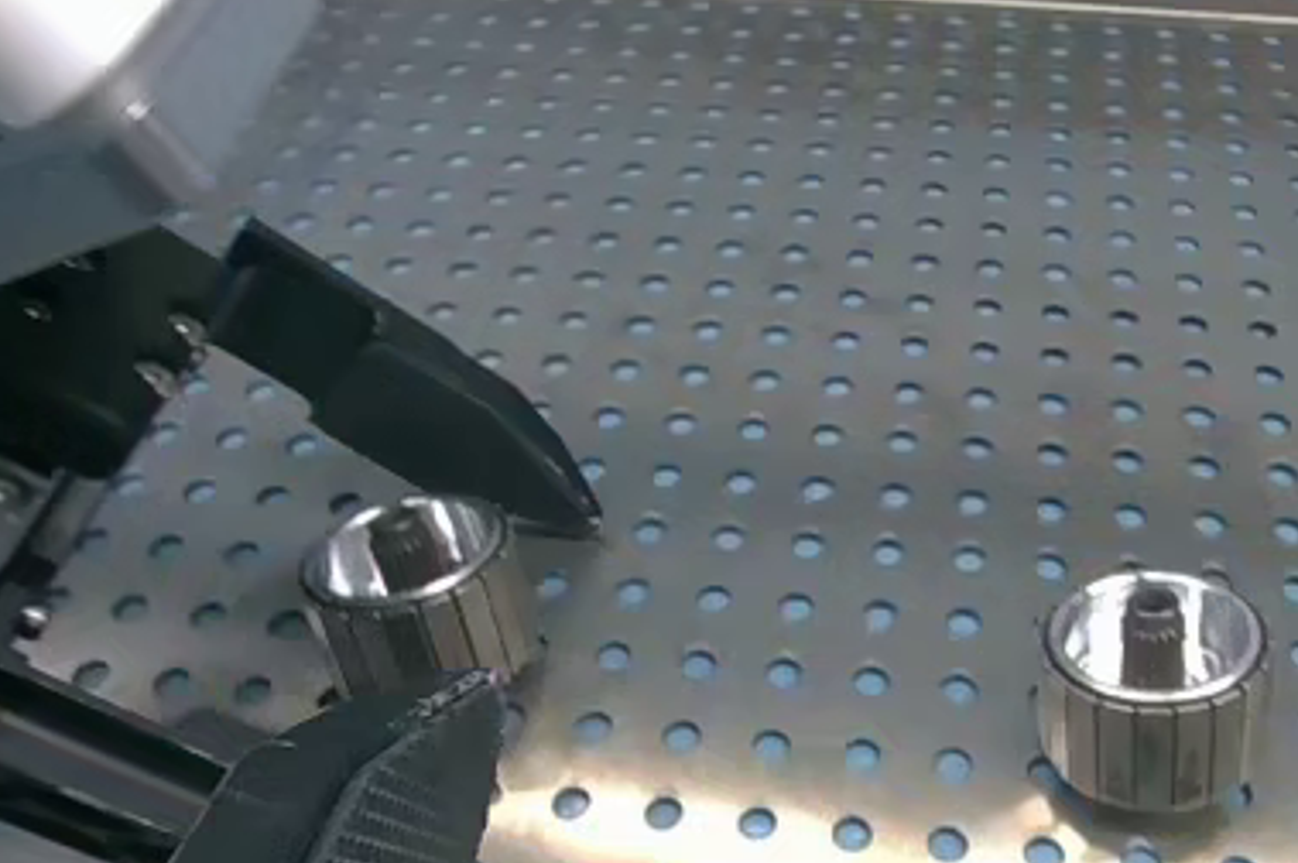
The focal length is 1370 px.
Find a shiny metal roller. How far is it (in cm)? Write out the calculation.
Pixel: (419, 590)
Edges: (314, 611), (520, 575)
Size in pixels = sqrt((520 - 314)^2 + (611 - 575)^2) = 209 px
Actual size ≈ 3.5 cm
Depth = focal length * actual size / size in pixels = 1370 * 3.5 / 209 = 22.9 cm
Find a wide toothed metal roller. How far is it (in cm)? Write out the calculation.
Pixel: (1149, 652)
Edges: (1152, 573), (1152, 809)
Size in pixels = 809 - 573 = 236 px
Actual size ≈ 3.9 cm
Depth = focal length * actual size / size in pixels = 1370 * 3.9 / 236 = 22.6 cm
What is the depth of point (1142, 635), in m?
0.217
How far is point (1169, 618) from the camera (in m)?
0.218
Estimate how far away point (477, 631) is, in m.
0.234
